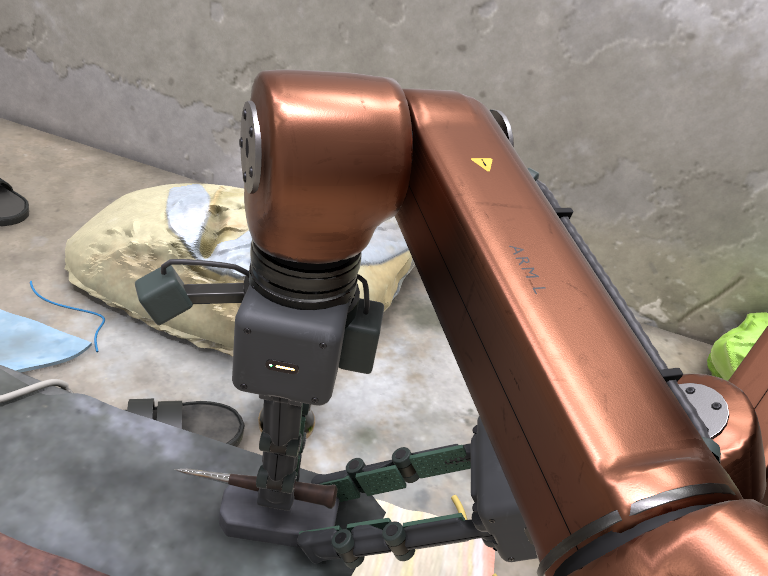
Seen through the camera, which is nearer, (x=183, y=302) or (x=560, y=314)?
(x=560, y=314)

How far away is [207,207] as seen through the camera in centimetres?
107.7

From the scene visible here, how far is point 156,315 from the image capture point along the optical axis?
1.312ft

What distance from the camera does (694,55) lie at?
105.2 cm

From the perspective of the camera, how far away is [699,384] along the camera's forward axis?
0.451 metres

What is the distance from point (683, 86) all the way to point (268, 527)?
0.918 m

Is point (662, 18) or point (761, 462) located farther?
point (662, 18)

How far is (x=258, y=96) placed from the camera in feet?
1.119

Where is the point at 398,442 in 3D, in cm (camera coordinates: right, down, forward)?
(2.0, 21.5, 97.6)

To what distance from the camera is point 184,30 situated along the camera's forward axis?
51.11 inches

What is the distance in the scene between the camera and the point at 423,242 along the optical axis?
13.77 inches

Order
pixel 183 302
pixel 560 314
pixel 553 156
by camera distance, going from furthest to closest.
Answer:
pixel 553 156
pixel 183 302
pixel 560 314

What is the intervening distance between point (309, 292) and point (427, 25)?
888mm

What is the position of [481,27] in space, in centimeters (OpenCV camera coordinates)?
(15.7, -41.9, 112.8)

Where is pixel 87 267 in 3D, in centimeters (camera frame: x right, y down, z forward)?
(-45.9, -3.2, 108.7)

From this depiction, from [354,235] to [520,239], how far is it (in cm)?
10.4

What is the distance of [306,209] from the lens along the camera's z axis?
0.348 meters

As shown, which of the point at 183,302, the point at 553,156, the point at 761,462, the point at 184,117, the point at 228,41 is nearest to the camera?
the point at 183,302

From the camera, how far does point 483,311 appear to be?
11.58 inches

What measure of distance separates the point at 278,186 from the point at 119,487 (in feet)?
1.131

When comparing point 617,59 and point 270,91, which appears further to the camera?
point 617,59

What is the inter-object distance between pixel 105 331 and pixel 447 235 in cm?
86.7

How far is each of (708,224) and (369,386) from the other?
0.632 metres
